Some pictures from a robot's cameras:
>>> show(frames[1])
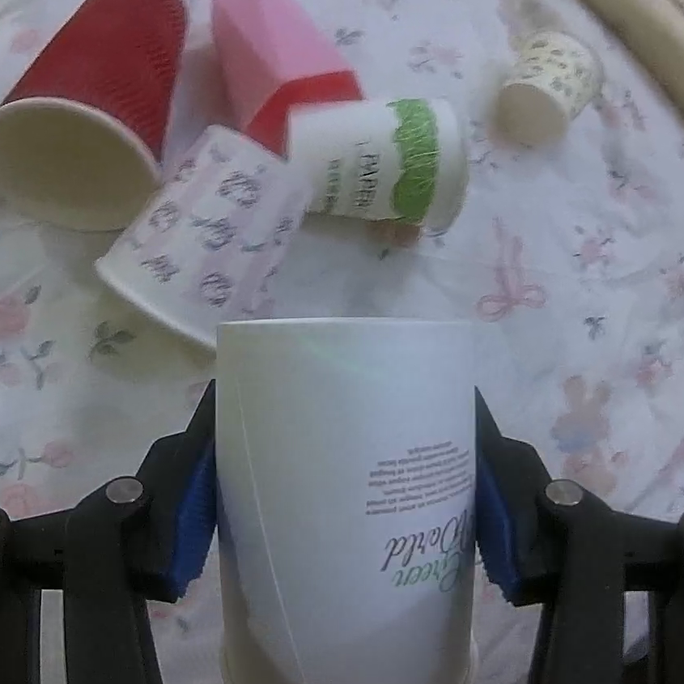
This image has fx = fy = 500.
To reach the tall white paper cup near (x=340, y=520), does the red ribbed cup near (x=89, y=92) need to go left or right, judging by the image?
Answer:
right
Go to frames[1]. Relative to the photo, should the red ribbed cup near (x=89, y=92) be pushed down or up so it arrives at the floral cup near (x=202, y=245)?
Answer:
down
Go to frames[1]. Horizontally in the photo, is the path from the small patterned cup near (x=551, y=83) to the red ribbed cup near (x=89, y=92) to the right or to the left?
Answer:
left
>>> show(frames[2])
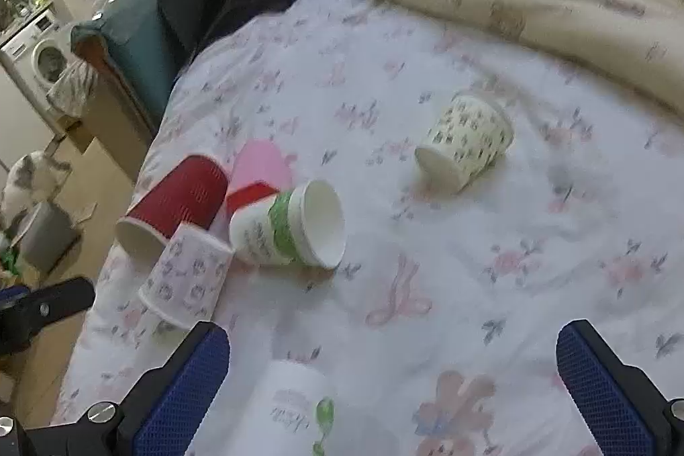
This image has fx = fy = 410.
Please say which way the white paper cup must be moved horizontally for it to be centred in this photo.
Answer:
left
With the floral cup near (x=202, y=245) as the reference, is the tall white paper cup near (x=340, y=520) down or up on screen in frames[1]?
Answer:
down
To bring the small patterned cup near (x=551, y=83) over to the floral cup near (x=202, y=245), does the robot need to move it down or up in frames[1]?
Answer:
down
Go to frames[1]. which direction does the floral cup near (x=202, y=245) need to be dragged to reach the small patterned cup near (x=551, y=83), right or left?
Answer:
right
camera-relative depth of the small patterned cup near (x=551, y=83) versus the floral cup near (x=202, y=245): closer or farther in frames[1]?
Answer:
farther
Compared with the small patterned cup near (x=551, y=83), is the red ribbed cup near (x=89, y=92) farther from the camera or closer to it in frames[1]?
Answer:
closer
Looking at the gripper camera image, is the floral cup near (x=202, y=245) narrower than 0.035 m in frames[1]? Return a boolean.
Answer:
false
